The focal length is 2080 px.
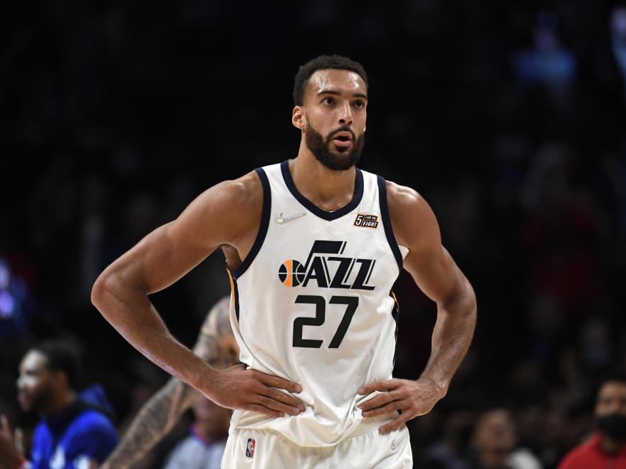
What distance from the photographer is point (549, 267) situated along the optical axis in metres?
22.8

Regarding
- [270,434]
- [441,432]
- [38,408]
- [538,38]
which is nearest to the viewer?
[270,434]

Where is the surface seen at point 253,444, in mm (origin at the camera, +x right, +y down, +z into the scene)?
(-256, 898, 8900)

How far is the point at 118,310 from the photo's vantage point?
29.1 ft

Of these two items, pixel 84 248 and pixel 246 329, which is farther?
pixel 84 248

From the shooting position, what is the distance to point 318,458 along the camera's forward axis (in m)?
8.77

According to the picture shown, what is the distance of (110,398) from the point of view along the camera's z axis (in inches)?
790

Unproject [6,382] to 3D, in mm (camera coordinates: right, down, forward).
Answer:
(-2789, 1349, 18968)

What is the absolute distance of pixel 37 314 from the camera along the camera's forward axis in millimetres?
20562

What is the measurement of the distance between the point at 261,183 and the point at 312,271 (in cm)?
54

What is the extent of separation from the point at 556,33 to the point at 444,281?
57.1ft

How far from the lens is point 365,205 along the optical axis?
9265mm

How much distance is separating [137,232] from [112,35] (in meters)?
4.08

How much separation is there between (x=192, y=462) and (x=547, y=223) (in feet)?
26.9

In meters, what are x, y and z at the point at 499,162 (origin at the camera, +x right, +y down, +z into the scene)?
(2.23, -0.86, 24.89)

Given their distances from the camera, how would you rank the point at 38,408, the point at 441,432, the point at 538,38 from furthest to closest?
the point at 538,38, the point at 441,432, the point at 38,408

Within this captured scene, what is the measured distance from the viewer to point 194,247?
352 inches

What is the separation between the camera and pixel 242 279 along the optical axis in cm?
901

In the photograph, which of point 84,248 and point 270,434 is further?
point 84,248

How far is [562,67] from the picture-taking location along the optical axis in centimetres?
2672

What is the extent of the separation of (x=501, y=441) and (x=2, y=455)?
226 inches

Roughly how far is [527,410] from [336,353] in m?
11.4

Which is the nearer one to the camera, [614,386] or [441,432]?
[614,386]
